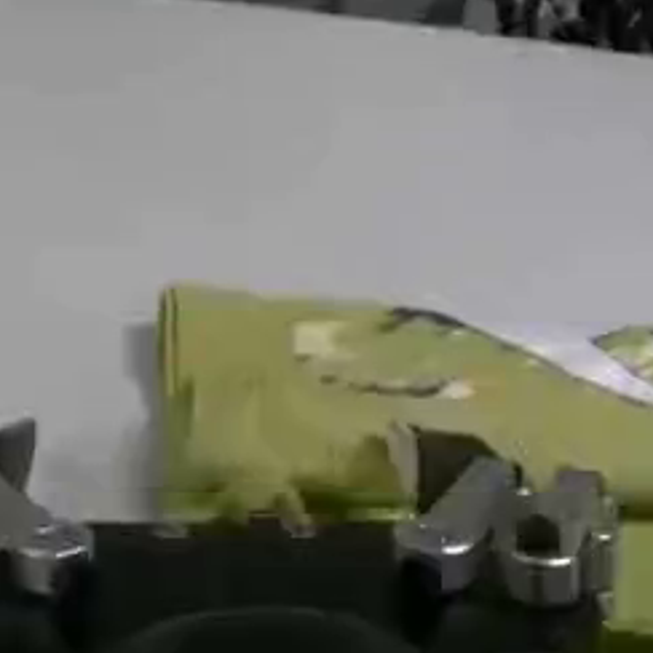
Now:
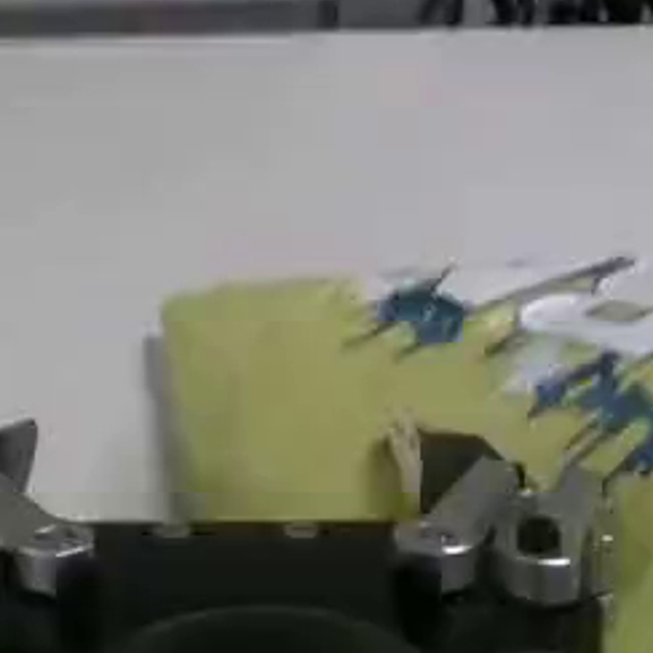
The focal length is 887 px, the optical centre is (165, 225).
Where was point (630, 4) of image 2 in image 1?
[631, 39]
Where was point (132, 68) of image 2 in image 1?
[119, 18]
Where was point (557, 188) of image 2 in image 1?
[503, 190]
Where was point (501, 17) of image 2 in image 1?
[507, 33]
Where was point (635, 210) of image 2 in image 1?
[572, 220]
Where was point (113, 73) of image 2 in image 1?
[100, 21]
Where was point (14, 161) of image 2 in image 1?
out of view
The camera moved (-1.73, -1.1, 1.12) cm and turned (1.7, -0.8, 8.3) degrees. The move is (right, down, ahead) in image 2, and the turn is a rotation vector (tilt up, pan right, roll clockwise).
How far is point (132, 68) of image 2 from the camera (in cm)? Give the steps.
Same point in image 1: (119, 18)
Lens distortion: small
Corrected for the turn = (119, 18) rotated by (-1.7, 0.8, -8.3) degrees = (104, 53)
Disparity in x = 104 - 132 = -28 px
Pixels from centre = 104 - 165 = -61 px
Depth = (focal length × move right - pixels from centre × move ahead) / disparity = (887 × (-1.73) - (-61) × 1.12) / (-28) = (-1534.51 - (-68.32)) / (-28) = -1466.19 / (-28) = 52.4 cm
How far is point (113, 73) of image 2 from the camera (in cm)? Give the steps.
Same point in image 1: (100, 21)
Lens distortion: small
Corrected for the turn = (100, 21) rotated by (-1.7, 0.8, -8.3) degrees = (86, 59)
Disparity in x = 86 - 113 = -27 px
Pixels from centre = 86 - 165 = -79 px
Depth = (focal length × move right - pixels from centre × move ahead) / disparity = (887 × (-1.73) - (-79) × 1.12) / (-27) = (-1534.51 - (-88.48)) / (-27) = -1446.03 / (-27) = 53.6 cm
